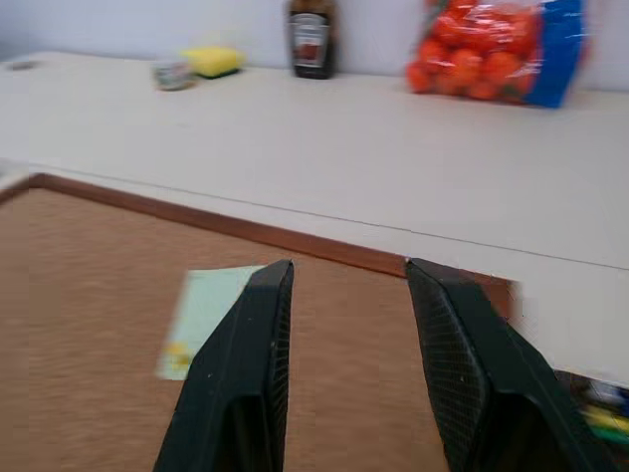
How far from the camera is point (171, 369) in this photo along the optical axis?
7.31 inches

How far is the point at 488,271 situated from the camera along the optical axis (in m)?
0.254

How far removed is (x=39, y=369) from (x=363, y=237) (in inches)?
8.11

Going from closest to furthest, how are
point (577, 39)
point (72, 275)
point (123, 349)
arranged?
point (123, 349) < point (72, 275) < point (577, 39)

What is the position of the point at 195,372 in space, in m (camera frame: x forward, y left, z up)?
(0.061, 0.019, -0.021)

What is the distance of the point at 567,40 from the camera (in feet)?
1.435

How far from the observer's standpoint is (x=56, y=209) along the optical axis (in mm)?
305

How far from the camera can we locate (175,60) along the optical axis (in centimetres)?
58.3

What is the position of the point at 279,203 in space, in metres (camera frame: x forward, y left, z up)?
(0.325, 0.029, 0.027)

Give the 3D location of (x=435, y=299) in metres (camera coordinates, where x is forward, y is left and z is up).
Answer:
(0.078, -0.024, -0.013)

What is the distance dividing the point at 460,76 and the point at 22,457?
21.08 inches

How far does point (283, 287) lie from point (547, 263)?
0.789 feet

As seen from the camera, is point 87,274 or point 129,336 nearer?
point 129,336

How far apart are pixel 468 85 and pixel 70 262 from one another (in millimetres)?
478

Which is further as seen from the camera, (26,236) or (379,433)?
(26,236)

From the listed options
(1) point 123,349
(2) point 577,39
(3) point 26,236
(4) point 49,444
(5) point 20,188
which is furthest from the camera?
(2) point 577,39

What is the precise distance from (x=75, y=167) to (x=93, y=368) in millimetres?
275

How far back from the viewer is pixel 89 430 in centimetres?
16.2

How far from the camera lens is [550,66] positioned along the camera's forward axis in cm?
45.3

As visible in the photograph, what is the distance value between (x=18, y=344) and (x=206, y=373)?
197mm

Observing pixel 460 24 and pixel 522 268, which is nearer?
pixel 522 268

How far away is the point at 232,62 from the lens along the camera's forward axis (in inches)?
25.09

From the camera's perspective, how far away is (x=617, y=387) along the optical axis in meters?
0.169
